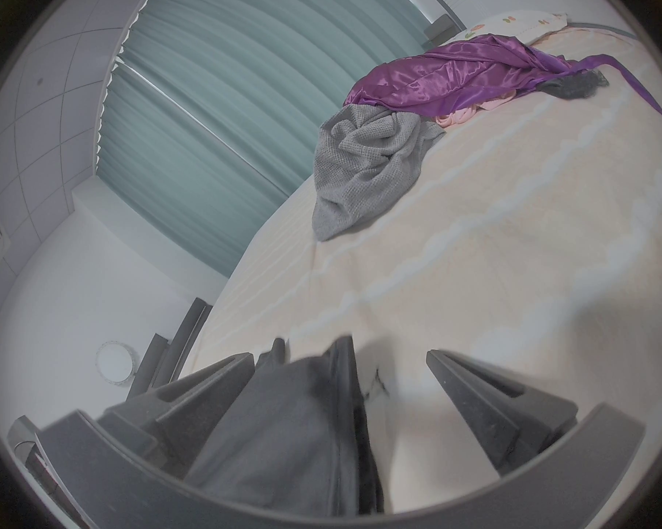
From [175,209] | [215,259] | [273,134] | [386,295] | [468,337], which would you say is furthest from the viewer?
[215,259]

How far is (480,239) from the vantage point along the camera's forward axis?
0.328 feet

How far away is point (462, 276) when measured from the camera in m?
0.098

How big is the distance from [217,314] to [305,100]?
1413 millimetres

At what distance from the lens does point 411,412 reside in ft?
0.251

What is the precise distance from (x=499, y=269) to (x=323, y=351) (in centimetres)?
13.7

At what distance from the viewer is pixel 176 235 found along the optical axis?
1978 millimetres

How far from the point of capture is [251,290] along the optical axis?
46.4 cm

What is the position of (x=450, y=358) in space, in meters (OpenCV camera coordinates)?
(0.058, 0.046, 0.077)

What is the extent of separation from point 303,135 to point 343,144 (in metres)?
1.331

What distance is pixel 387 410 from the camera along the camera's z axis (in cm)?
8.6

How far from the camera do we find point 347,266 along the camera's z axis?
7.80 inches

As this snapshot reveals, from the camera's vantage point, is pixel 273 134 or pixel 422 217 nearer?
pixel 422 217

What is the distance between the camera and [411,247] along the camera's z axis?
0.144 metres

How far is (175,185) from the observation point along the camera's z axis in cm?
152.6

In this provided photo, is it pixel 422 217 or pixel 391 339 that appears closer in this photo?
pixel 391 339

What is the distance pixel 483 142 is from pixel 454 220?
0.115 metres

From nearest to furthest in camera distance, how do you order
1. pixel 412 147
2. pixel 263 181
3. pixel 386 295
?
pixel 386 295 → pixel 412 147 → pixel 263 181

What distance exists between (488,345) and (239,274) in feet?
3.116

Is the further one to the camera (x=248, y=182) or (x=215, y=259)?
(x=215, y=259)

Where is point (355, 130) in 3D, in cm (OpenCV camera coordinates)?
(2.9, -15.8, 19.4)

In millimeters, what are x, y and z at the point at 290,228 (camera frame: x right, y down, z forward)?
(-118, -105, 543)

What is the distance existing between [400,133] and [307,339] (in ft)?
0.863
